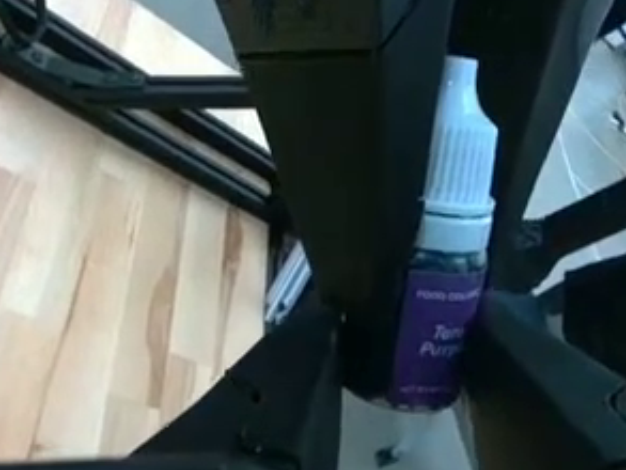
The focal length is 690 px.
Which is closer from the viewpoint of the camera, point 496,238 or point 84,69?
point 496,238

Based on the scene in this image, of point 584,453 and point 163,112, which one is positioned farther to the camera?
point 163,112

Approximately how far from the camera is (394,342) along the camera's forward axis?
0.093m

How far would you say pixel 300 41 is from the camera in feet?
0.263

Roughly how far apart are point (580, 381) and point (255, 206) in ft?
2.054

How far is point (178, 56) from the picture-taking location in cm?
70.7

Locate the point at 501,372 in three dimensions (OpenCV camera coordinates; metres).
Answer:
(0.023, 0.017, 0.085)

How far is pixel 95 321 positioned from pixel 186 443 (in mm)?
477

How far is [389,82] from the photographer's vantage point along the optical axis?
75 mm

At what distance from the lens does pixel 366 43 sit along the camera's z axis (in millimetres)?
73

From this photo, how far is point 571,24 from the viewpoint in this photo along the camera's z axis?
9.3 cm

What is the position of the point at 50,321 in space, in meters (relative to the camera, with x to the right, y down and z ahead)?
(-0.181, 0.059, 0.489)

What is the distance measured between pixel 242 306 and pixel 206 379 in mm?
86

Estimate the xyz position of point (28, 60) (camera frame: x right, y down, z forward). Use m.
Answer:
(-0.220, -0.136, 0.541)

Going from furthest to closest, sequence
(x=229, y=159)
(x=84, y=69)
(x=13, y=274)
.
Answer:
(x=229, y=159) > (x=84, y=69) > (x=13, y=274)

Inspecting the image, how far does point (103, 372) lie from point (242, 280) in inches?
6.89

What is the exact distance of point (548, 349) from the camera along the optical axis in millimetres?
84

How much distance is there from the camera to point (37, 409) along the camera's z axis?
0.457m

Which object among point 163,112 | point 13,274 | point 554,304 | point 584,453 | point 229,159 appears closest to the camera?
point 584,453

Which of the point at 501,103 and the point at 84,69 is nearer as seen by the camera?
the point at 501,103

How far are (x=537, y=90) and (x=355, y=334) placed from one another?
0.137 feet

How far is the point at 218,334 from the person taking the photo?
1.957ft

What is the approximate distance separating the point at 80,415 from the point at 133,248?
0.474 ft
